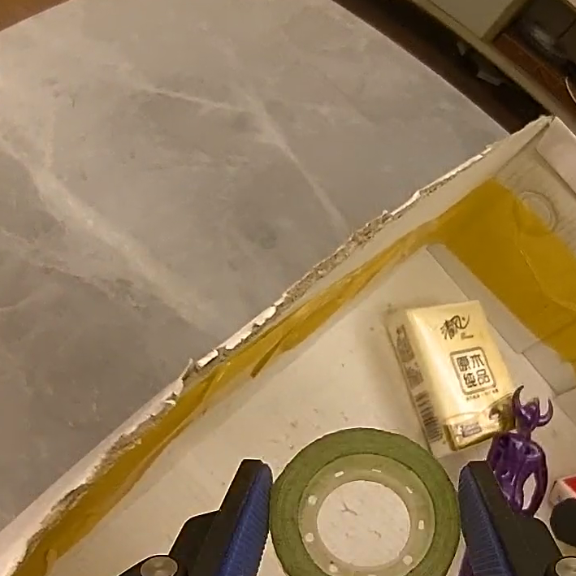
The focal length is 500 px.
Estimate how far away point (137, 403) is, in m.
0.197
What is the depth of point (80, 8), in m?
0.266
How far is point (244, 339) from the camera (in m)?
0.095
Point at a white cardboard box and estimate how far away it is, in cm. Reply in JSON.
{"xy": [288, 301], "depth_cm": 10.1}
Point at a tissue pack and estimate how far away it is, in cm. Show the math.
Location: (450, 374)
Opposite edges: (429, 305), (481, 441)
Apparent span = sqrt((481 - 429)^2 + (441 - 305)^2) = 146 px
Actual span ≈ 7.2 cm
Distance = focal length * actual span / apparent span = 500 * 7.2 / 146 = 24.7 cm
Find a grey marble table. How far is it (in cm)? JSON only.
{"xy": [84, 171], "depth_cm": 22.5}
